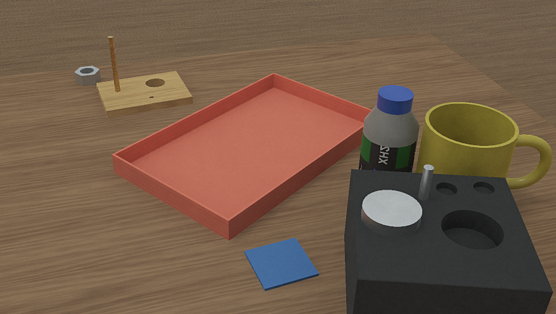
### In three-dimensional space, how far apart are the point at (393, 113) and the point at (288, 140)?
15cm

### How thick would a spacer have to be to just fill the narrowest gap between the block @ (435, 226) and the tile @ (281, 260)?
2cm

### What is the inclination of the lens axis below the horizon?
33°

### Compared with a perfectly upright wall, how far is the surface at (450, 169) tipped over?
0°

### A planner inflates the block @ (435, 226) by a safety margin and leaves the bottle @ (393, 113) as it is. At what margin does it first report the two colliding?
5cm

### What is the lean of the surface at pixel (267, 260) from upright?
90°

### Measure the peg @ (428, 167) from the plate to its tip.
3cm

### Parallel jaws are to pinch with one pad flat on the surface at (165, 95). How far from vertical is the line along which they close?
0°

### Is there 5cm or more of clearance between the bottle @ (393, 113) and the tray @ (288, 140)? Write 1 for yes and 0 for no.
0

